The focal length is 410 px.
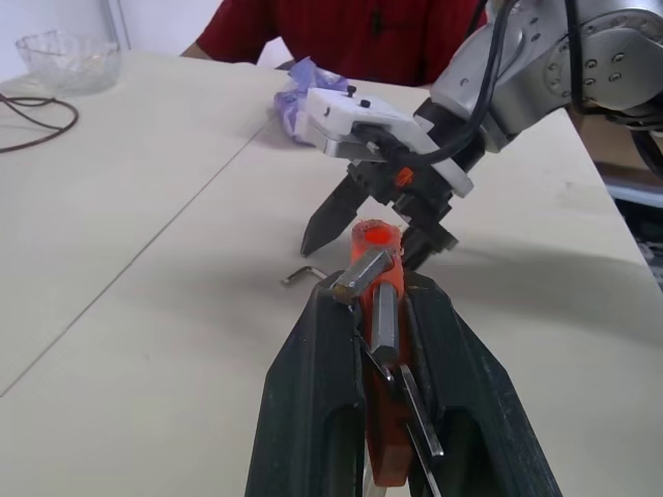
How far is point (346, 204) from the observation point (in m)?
0.28

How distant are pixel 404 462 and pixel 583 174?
1.563 ft

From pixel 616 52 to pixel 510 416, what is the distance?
0.752ft

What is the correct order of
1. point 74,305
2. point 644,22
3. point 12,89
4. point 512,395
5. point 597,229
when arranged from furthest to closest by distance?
point 12,89
point 597,229
point 74,305
point 644,22
point 512,395

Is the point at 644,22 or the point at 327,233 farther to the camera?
the point at 327,233

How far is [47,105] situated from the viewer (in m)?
0.52

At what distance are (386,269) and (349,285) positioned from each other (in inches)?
0.44

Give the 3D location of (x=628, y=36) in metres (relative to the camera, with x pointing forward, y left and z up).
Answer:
(0.202, -0.149, 0.108)

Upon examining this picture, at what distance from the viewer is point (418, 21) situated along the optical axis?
28.74 inches

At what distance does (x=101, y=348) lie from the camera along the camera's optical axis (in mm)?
242

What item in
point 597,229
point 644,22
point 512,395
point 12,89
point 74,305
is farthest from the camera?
point 12,89

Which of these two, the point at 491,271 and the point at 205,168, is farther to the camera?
the point at 205,168

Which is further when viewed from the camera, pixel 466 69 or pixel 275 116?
pixel 275 116

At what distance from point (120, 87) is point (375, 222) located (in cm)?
61.0

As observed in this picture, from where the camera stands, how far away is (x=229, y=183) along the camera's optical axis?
0.39 metres

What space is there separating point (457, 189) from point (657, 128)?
12.7cm

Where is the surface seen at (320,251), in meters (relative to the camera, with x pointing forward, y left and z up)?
(0.314, 0.009, 0.000)

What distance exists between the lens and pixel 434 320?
7.2 cm

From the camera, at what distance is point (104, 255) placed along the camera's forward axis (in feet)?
1.00

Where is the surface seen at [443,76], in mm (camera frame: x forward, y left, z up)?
(248, -68, 107)

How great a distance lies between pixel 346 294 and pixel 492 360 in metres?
0.03

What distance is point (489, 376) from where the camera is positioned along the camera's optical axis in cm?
6.4

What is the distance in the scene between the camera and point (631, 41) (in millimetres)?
203
